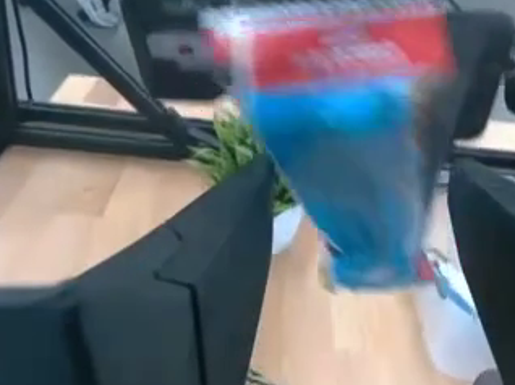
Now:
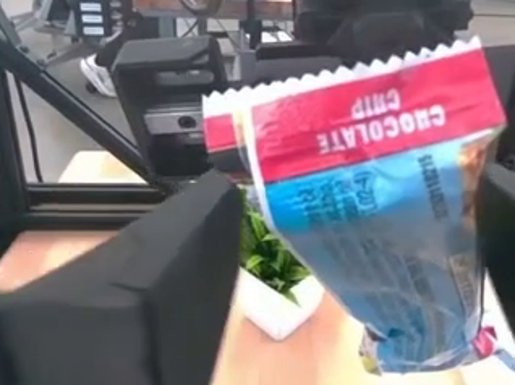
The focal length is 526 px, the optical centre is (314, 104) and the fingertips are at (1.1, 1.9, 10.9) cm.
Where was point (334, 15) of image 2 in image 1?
out of view
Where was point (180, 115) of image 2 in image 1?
[180, 43]
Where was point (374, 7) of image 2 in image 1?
out of view
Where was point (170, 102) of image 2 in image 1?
[172, 30]
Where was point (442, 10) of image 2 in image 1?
out of view
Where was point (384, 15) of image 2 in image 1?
out of view
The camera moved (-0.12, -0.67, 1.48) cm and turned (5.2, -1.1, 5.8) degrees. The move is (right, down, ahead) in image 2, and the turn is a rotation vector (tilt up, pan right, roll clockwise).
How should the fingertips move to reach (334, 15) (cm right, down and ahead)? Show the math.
Match in image 1: out of view, so can't triangulate
Depth by eye: about 18.4 cm
Right of the camera = (x - centre x) * depth / focal length = (334 - 314) * 18.4 / 526 = 0.7 cm
Down from the camera = (y - centre y) * depth / focal length = (15 - 104) * 18.4 / 526 = -3.1 cm
From the fingertips = (right, down, depth) - fingertips = (0.7, -3.1, 18.4) - (1.1, 1.9, 10.9) = (-0.4, -5.0, 7.5) cm
Between the fingers? no
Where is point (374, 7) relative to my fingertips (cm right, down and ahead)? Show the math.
Match in image 1: out of view, so can't triangulate
Depth by eye: about 18.3 cm
Right of the camera = (x - centre x) * depth / focal length = (374 - 314) * 18.3 / 526 = 2.1 cm
Down from the camera = (y - centre y) * depth / focal length = (7 - 104) * 18.3 / 526 = -3.4 cm
From the fingertips = (right, down, depth) - fingertips = (2.1, -3.4, 18.3) - (1.1, 1.9, 10.9) = (1.0, -5.3, 7.4) cm
Between the fingers? no
